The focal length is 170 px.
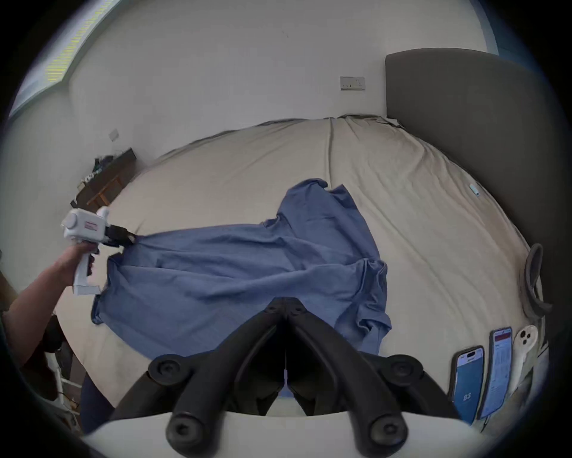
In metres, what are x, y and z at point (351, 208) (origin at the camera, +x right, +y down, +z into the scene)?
(0.130, -0.042, 0.318)

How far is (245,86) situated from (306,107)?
45.1 cm

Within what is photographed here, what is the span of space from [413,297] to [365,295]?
0.275 ft

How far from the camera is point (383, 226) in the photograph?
28.4 cm

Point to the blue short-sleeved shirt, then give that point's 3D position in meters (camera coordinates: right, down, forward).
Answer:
[247,272], at (-0.062, 0.068, 0.261)

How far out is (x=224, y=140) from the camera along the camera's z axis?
0.938m

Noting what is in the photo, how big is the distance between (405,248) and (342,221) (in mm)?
123

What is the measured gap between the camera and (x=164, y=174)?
0.756 meters

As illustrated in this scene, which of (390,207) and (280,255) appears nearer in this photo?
(280,255)

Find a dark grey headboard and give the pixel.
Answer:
(464, 130)

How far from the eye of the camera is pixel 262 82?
84.3 cm

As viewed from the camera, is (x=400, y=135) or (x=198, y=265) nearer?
(x=198, y=265)

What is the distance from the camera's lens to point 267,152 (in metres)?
0.623

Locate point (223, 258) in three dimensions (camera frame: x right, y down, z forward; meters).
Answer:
(-0.108, 0.051, 0.280)

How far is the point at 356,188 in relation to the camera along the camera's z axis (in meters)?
0.374

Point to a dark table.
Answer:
(105, 183)

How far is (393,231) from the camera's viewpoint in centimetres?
27.3

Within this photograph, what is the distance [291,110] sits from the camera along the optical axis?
3.263 ft

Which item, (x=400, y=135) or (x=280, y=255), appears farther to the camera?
(x=400, y=135)

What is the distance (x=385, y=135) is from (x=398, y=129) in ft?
0.686
